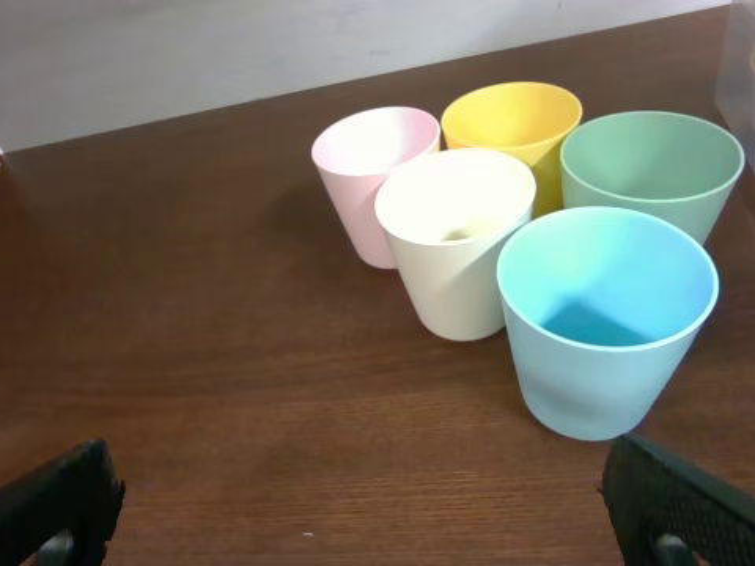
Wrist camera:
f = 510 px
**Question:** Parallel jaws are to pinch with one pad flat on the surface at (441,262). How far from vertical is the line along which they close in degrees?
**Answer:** 86°

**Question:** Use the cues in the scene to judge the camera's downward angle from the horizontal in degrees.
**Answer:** 43°

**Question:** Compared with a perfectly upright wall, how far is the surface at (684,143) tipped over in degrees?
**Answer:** 11°

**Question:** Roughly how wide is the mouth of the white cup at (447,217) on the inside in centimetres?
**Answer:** 7.0cm

